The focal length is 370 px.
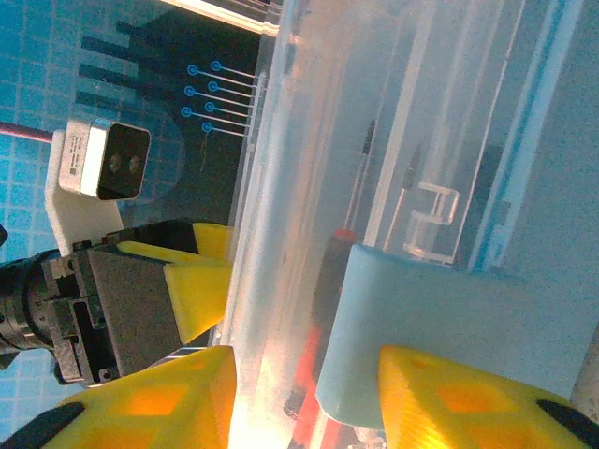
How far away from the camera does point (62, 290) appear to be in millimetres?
169

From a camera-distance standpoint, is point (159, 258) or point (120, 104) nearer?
point (159, 258)

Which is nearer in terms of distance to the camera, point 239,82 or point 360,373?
point 360,373

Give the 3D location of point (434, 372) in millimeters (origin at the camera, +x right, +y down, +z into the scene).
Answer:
(27, 29, 73)

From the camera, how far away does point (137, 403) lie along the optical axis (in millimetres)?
70

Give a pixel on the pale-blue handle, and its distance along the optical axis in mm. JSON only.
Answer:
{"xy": [449, 318], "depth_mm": 88}

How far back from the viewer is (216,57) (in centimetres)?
65.5

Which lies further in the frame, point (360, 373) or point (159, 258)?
point (159, 258)

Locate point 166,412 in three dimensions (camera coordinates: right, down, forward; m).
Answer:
(-0.027, 0.036, 0.072)

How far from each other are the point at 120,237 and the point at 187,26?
0.565m

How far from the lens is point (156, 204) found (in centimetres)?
66.2

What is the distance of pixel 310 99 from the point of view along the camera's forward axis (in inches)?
3.89

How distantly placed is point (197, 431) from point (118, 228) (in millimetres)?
175

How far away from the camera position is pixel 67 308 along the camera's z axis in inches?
6.47

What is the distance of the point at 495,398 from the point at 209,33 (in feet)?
2.350

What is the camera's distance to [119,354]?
15.3 centimetres

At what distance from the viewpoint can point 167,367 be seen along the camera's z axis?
0.254 ft

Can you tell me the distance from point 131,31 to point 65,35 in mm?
96
